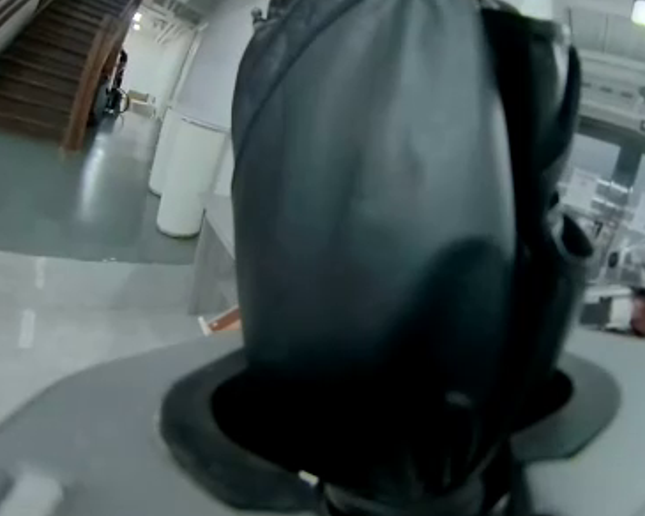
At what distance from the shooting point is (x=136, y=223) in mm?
1687

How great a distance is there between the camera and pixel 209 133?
1.496m

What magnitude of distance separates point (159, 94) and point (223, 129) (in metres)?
4.354

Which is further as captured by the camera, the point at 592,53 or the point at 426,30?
the point at 592,53

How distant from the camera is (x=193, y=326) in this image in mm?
1539

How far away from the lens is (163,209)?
168.0 centimetres

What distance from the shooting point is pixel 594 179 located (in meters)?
2.021

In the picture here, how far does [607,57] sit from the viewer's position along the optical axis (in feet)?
3.239

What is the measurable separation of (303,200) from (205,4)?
5.847 m

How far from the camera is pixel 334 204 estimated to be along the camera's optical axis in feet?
0.219

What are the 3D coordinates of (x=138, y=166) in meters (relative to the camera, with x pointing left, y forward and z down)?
(1.986, 2.552, -0.841)

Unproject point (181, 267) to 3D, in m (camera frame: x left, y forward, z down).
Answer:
(0.801, 1.518, 0.079)

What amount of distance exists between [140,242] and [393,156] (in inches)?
72.52

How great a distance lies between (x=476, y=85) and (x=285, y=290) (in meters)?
0.074

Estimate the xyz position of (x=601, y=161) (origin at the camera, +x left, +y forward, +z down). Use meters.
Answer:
(-3.234, 1.917, -0.935)

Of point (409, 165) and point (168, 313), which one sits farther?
point (168, 313)

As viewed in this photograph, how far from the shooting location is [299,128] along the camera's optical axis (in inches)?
2.51

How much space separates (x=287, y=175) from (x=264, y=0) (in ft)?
10.935

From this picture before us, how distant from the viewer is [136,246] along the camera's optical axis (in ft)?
4.866

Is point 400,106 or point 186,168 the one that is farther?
point 186,168

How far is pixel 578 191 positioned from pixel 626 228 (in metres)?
0.740
